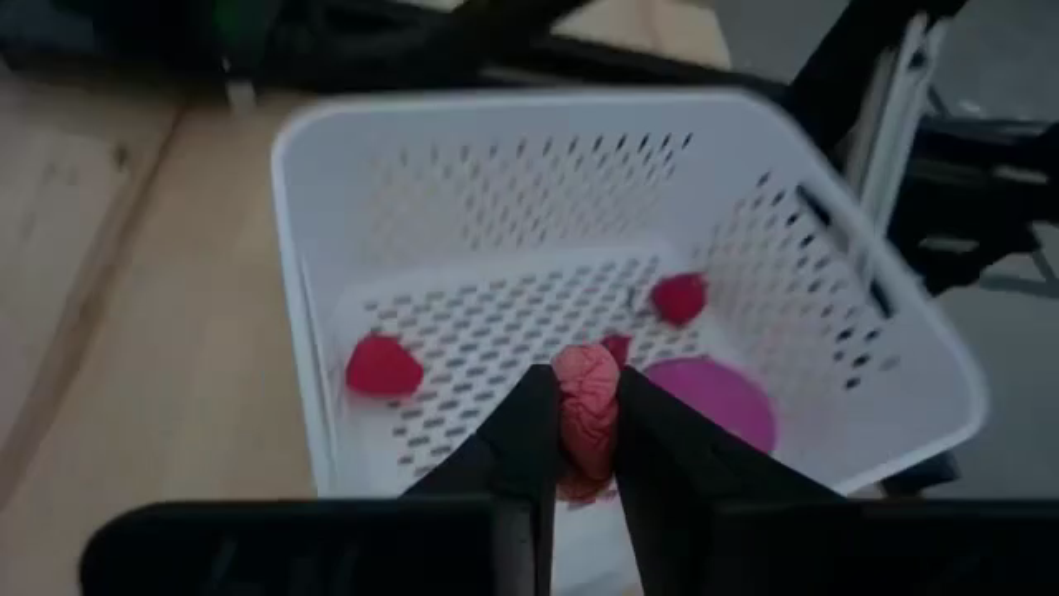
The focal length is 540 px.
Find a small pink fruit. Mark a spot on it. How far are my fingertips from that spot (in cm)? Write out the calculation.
Where the fingertips would meet: pixel (582, 396), depth ≈ 11.0 cm
Small pink fruit: pixel (584, 373), depth ≈ 9.8 cm
Forward = object depth - fingertip depth = 9.8 - 11.0 = -1.2 cm
Right of the fingertips ≈ -0.1 cm
Down from the fingertips ≈ -0.6 cm
Distance = √(forward² + right² + down²) = √((-1.2)² + (-0.1)² + (-0.6)²) = 1.3 cm
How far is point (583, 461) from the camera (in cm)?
9.3
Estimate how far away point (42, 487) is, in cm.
16.5
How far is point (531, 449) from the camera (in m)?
0.070
